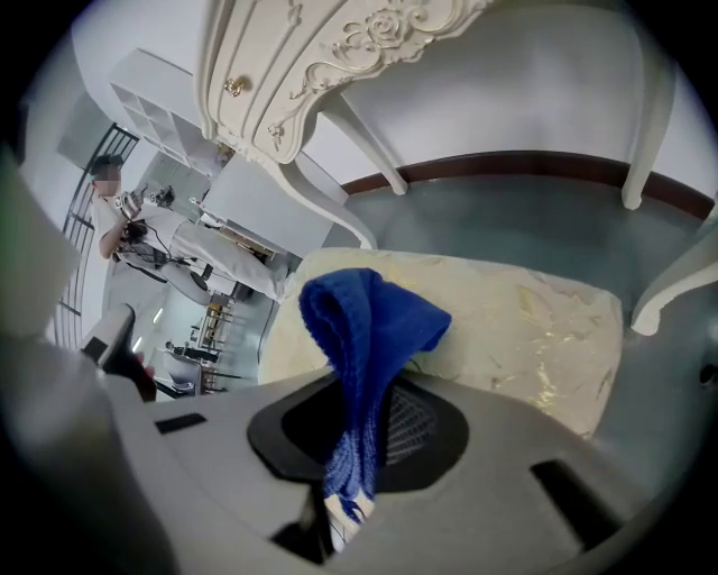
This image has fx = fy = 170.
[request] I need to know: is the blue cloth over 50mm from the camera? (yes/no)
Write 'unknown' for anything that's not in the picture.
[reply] yes
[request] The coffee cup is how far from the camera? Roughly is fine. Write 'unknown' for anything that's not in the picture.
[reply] unknown
